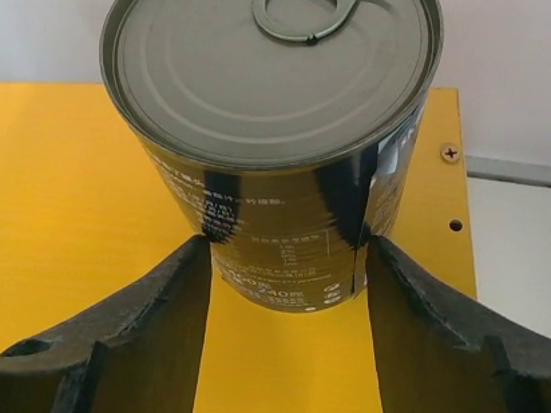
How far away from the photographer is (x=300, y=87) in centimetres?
10.3

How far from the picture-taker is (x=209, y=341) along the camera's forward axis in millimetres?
193

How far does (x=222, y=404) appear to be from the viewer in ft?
0.60

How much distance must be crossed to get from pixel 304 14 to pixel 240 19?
0.046 feet

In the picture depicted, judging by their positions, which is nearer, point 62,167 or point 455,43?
point 62,167

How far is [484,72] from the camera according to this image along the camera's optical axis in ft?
1.63

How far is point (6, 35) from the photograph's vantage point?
0.60 metres

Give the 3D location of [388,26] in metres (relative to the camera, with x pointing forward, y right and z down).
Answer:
(0.107, 0.024, -0.038)

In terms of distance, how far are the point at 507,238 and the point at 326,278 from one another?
48.0cm

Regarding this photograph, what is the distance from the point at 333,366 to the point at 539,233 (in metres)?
0.47

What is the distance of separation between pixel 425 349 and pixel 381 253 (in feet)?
0.15

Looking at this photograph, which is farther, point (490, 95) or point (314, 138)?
point (490, 95)

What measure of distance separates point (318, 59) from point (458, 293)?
0.05 meters

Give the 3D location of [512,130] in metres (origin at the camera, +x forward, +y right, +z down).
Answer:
(0.562, 0.262, -0.084)

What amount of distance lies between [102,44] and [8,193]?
142 millimetres

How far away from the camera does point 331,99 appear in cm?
10.1

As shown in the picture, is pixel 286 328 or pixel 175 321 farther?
pixel 286 328

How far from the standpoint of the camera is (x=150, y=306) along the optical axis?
0.09 m

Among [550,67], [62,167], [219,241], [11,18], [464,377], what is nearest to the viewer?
[464,377]

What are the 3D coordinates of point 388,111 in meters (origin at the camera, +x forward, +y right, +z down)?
(0.099, 0.022, -0.018)

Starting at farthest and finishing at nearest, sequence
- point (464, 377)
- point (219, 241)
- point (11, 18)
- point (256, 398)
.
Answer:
point (11, 18)
point (256, 398)
point (219, 241)
point (464, 377)

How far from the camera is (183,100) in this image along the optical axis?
105mm

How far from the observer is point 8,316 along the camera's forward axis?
20.4cm
